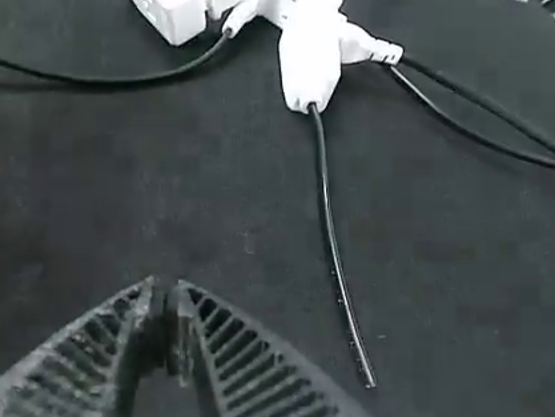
Query: Which one is farther, camera-wise: the point at <135, 215> or the point at <337, 101>?
Result: the point at <337, 101>
Query: depth of the point at <76, 135>
Result: ~232 mm
Query: i need the depth for the point at <131, 371>
Result: ~105 mm
Query: What's the camera's distance to the point at <289, 9>?
Result: ~299 mm
Query: Please report the distance between the lens and the point at <17, 413>.
Result: ~86 mm
Query: What distance is there between the point at <17, 413> and the point at <289, 9>?
Result: ~253 mm
